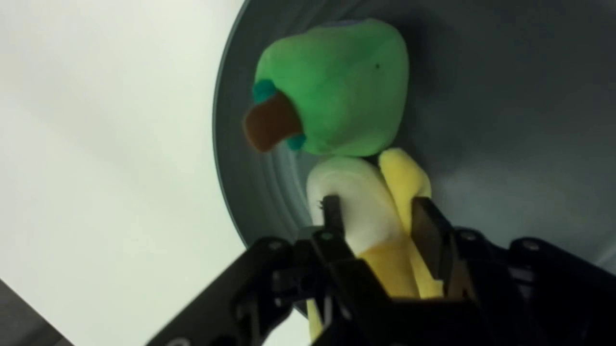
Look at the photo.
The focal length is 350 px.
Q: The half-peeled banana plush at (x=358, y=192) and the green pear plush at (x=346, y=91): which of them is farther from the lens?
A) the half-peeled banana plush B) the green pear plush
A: A
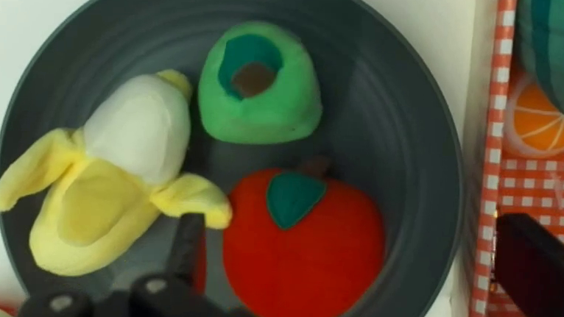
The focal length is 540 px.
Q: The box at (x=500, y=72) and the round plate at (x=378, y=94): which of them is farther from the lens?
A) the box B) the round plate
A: B
